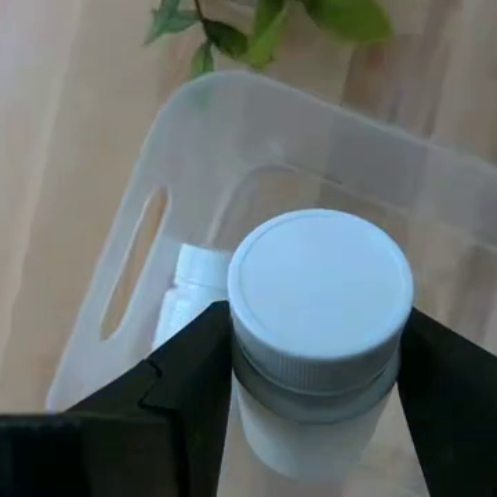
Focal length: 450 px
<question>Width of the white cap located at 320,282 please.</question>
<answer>about 3.4 cm</answer>
